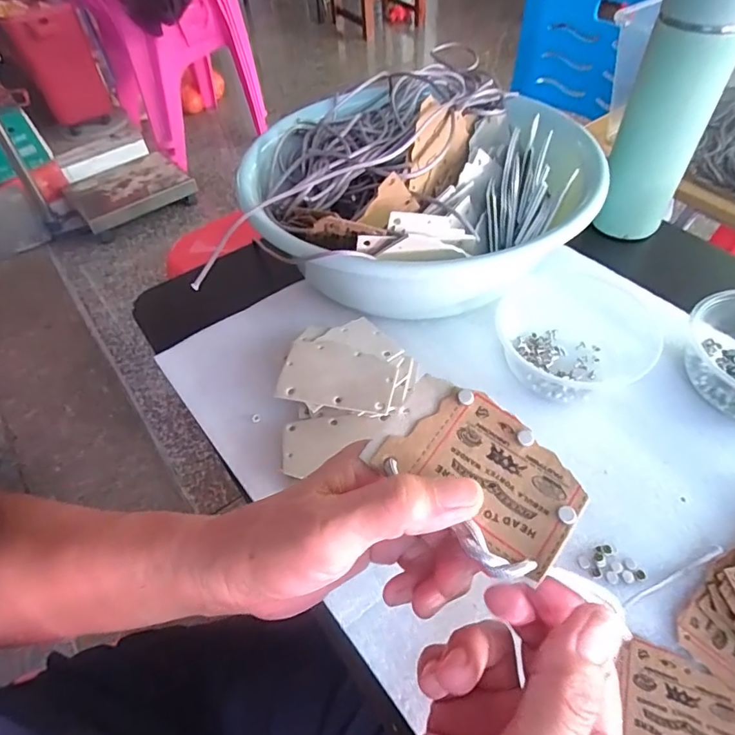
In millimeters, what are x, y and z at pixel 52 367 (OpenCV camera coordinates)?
(-863, -1, 1358)

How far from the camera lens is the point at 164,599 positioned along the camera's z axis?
230 millimetres

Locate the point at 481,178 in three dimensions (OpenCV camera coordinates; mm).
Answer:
(95, -158, 414)

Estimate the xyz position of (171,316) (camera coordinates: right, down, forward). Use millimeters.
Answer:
(-180, -47, 453)

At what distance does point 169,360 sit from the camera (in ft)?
1.38

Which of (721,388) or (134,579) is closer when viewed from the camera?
(134,579)

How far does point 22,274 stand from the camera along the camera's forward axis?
181.3cm

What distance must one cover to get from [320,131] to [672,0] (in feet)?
0.96

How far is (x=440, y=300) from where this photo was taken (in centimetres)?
38.1

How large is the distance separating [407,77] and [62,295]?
1707mm

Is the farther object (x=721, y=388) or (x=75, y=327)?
(x=75, y=327)

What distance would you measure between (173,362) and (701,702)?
16.25 inches

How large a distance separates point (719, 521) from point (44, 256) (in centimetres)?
214.6

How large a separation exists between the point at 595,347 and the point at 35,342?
1.55 metres

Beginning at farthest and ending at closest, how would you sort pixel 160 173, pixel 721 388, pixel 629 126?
pixel 160 173, pixel 629 126, pixel 721 388

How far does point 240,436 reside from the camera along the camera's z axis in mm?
366

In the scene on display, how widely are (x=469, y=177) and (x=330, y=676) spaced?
1.377ft

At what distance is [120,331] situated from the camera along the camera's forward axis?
155.8 centimetres

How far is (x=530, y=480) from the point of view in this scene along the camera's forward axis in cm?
20.2

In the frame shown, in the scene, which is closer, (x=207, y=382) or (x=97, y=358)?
(x=207, y=382)

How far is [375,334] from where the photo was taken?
394 millimetres

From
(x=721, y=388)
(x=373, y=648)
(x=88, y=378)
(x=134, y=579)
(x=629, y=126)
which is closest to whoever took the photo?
(x=134, y=579)

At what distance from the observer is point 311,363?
0.38 meters
